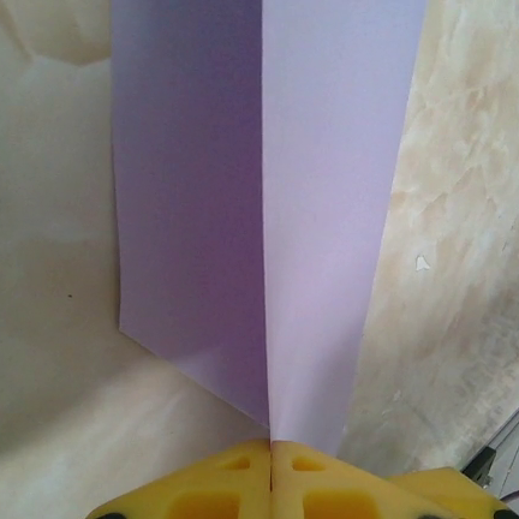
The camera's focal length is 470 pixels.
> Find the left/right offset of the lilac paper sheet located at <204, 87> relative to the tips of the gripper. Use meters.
left by 0.011
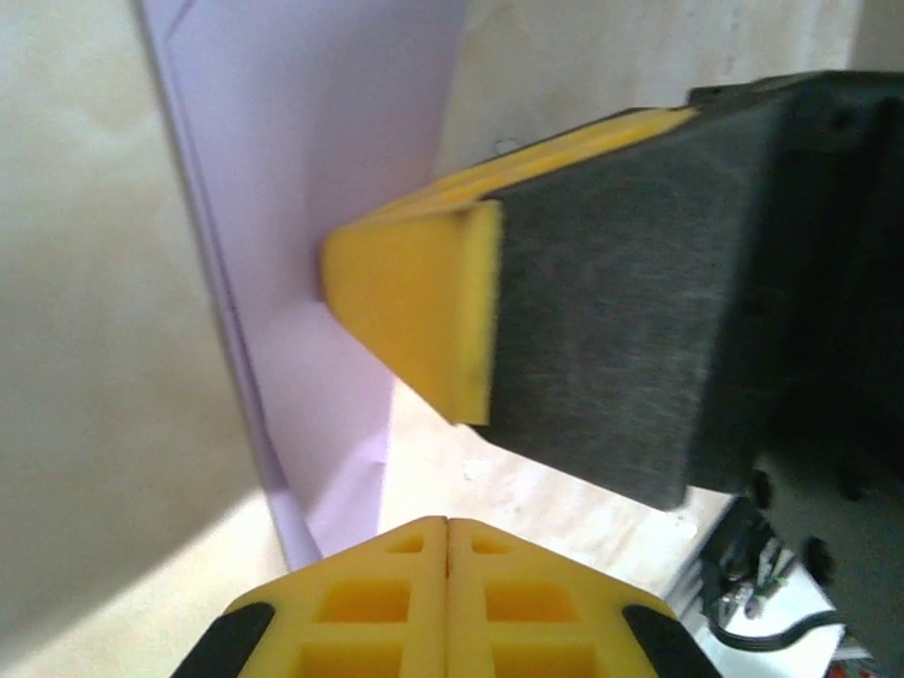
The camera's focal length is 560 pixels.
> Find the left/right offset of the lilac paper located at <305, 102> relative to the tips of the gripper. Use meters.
left by 0.024
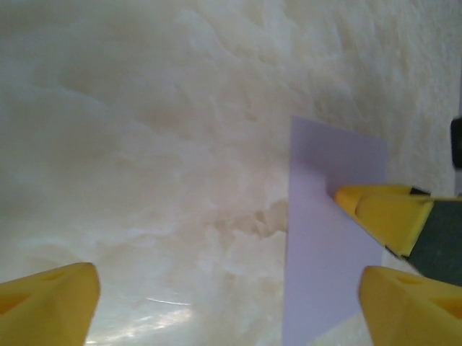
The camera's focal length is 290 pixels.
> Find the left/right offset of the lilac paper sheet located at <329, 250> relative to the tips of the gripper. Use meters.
right by 0.096
